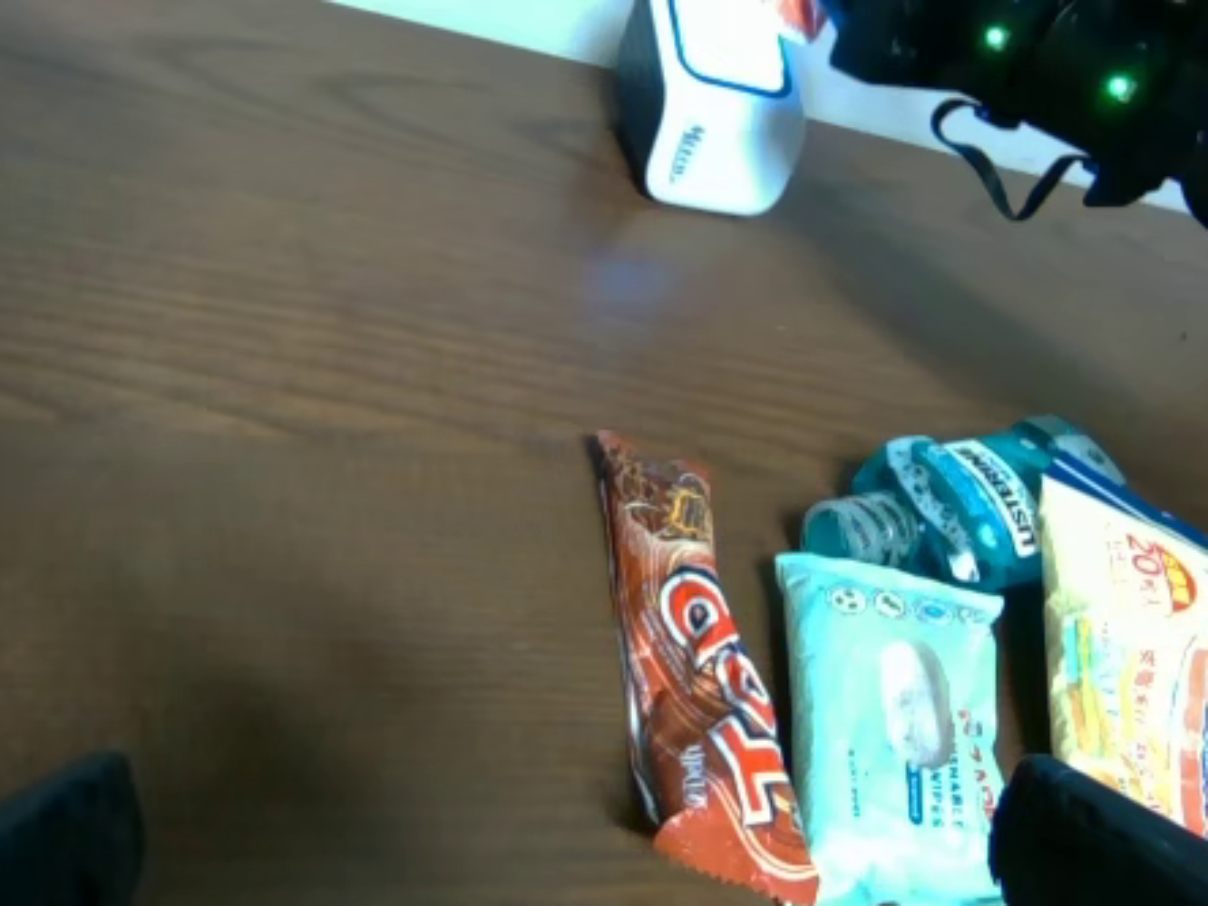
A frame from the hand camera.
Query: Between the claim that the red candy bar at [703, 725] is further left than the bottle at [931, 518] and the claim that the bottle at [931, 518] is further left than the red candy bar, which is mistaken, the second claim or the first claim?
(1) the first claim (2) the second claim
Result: (2) the second claim
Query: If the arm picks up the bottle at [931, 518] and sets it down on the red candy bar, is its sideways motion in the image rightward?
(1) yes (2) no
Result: (2) no
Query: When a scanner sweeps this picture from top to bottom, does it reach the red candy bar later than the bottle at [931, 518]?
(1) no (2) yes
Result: (2) yes
